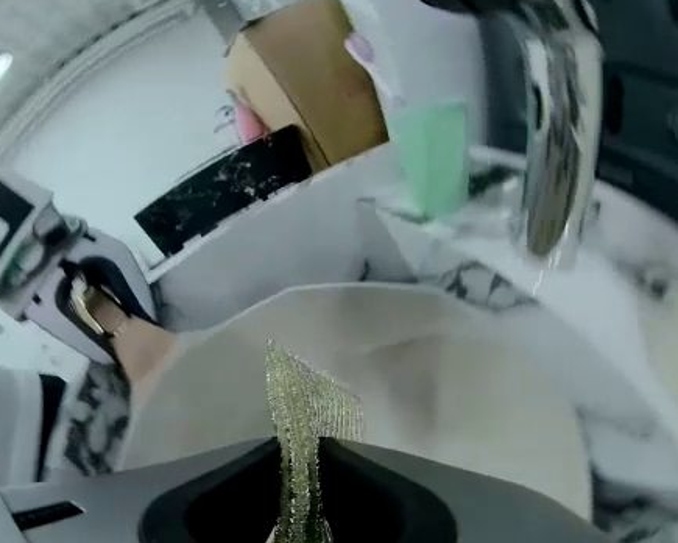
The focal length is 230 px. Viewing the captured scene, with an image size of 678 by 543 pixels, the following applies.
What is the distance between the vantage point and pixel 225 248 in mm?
239

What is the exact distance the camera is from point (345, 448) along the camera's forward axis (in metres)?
0.079

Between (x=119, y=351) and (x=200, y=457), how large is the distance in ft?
0.512

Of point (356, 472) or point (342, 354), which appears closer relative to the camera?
point (356, 472)

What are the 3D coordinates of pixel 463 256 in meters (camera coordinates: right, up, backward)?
(0.097, 0.014, -0.179)

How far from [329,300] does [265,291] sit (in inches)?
4.81

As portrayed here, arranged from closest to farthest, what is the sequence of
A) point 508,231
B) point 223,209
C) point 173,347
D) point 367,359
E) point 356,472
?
point 356,472
point 173,347
point 508,231
point 367,359
point 223,209

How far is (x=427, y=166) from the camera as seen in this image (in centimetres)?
19.8

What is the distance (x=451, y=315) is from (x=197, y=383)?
8.26 inches

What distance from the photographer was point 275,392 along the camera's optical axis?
0.305 feet

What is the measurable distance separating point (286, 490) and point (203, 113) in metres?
1.451

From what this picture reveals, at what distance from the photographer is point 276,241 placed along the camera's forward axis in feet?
0.876

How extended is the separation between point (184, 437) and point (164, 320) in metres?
0.133

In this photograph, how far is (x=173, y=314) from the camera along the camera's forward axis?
226 mm

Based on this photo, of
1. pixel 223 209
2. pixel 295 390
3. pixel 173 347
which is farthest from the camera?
pixel 223 209

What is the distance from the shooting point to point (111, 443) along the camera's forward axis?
0.337 feet

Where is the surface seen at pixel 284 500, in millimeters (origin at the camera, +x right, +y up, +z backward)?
(-21, -97, -70)

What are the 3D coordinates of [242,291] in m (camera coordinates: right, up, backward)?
(-0.115, -0.021, -0.267)

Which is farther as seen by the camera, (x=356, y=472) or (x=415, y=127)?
(x=415, y=127)

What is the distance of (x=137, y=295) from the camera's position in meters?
0.169

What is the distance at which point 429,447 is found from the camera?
0.539 feet

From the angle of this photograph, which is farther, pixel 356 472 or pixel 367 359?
pixel 367 359

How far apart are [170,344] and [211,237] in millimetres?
123
